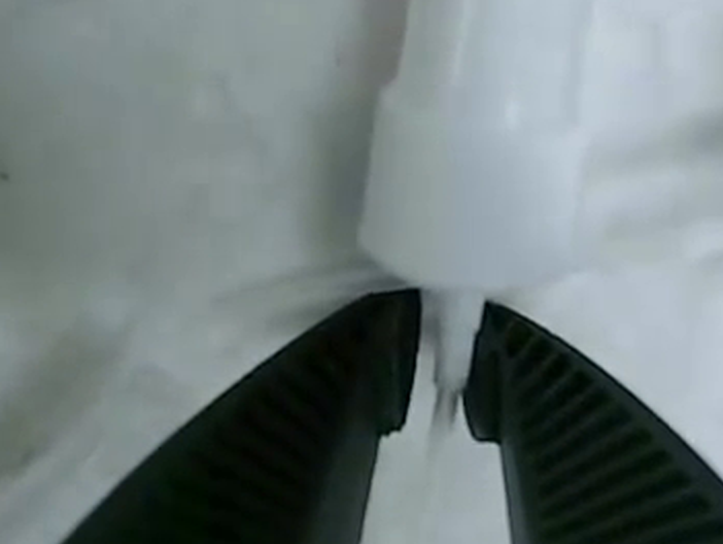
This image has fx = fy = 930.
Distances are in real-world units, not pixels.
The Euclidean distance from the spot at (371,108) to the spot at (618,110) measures 1in.
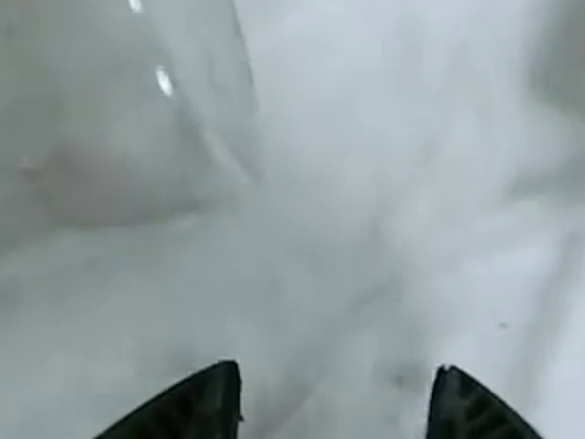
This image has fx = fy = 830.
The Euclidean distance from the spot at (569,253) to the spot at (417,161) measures 1in.
